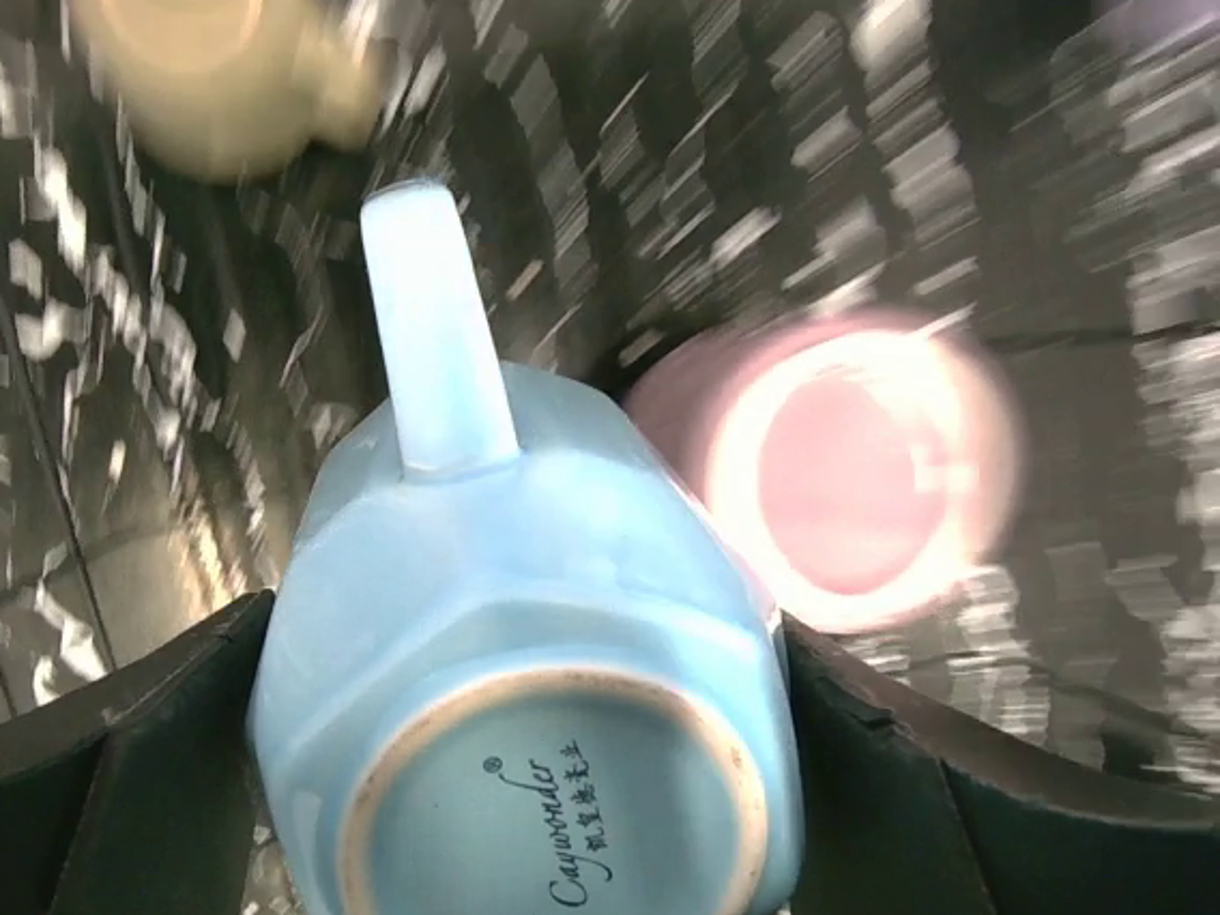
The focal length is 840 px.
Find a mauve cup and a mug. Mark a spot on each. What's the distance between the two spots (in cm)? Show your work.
Mauve cup: at (845, 445), depth ≈ 21.4 cm
Mug: at (228, 76), depth ≈ 21.3 cm
Difference across the image ≈ 18.4 cm
Depth difference = 21.4 − 21.3 = 0.1 cm
Distance = √(difference across the image² + depth difference²) = √(18.4² + 0.1²) = 18.4 cm
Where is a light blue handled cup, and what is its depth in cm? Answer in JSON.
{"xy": [520, 714], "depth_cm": 8.3}
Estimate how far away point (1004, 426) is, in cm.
34.0
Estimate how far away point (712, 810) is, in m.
0.089
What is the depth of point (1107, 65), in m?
0.326
